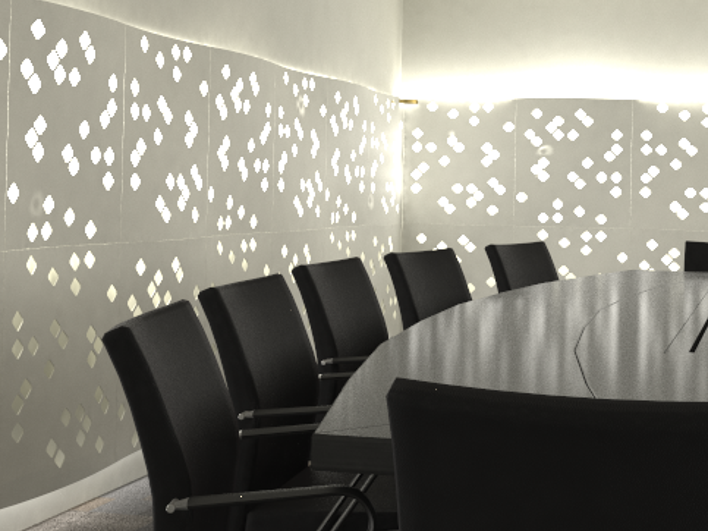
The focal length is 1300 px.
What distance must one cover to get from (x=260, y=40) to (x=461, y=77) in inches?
77.5

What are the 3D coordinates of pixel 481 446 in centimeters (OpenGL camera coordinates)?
(12, -16, -119)

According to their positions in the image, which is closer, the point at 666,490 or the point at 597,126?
the point at 666,490

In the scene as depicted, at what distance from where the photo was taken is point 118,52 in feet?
12.7

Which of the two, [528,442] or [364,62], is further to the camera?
[364,62]

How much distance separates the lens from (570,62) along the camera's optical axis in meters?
6.61

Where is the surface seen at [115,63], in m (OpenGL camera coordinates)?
(-0.70, 0.59, -3.87)

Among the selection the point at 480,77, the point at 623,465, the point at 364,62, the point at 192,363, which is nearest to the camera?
the point at 623,465

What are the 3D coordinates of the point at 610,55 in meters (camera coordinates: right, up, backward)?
(1.31, 1.08, -6.54)

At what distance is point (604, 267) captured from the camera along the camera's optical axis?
647 centimetres

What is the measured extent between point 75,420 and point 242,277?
1233 mm

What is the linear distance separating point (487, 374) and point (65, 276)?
2.02 metres

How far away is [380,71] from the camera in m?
6.54

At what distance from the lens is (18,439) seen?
362cm

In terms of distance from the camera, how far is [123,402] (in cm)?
404

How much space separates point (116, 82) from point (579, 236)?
323cm

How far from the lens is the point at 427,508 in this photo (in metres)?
1.25

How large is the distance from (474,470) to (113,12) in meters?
3.05

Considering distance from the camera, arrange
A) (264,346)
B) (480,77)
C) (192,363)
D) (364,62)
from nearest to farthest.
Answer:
1. (192,363)
2. (264,346)
3. (364,62)
4. (480,77)

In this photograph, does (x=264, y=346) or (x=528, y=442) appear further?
(x=264, y=346)

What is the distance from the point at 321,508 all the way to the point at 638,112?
14.7ft

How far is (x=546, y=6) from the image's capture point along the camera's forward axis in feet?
21.8

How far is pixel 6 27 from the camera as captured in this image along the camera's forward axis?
3.36 m
